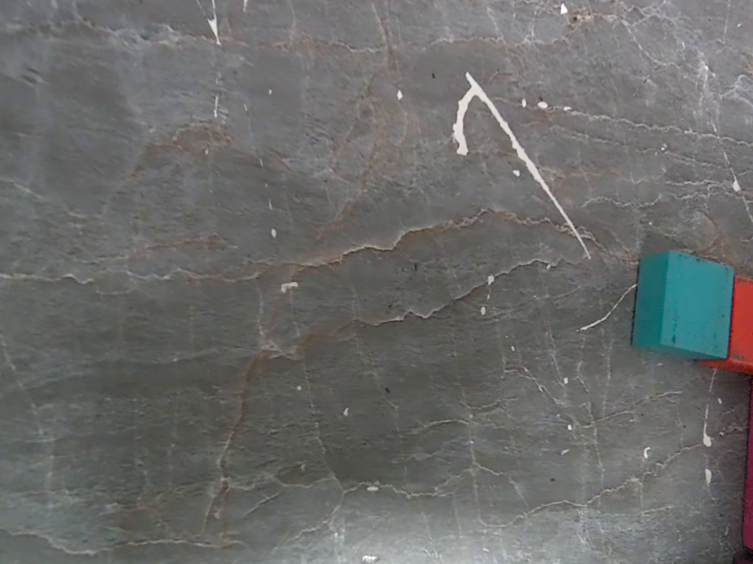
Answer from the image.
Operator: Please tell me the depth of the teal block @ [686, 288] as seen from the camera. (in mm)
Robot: approx. 167 millimetres
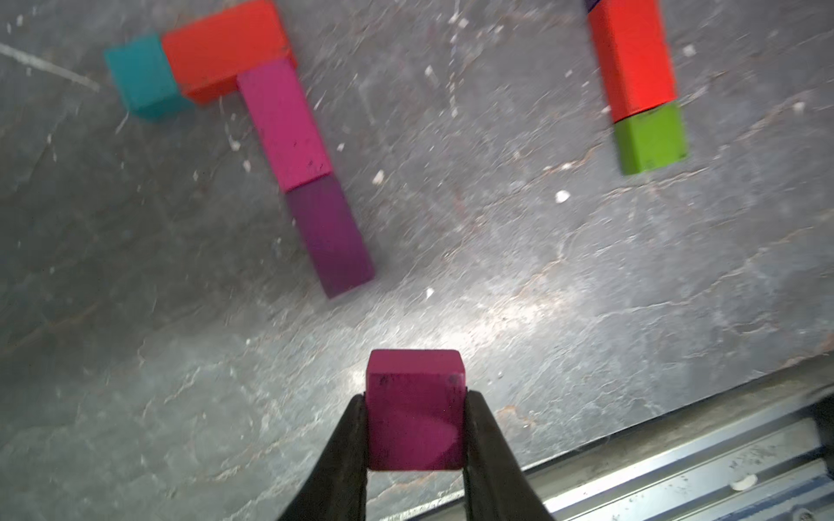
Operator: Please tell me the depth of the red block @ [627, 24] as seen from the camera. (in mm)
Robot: approx. 161 millimetres
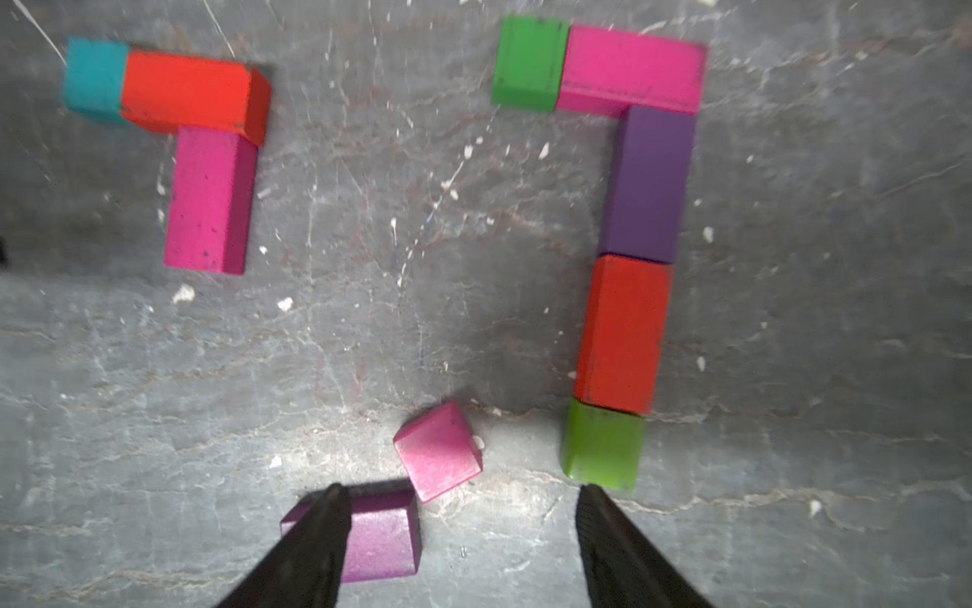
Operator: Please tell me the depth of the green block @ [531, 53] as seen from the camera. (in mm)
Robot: approx. 145 millimetres
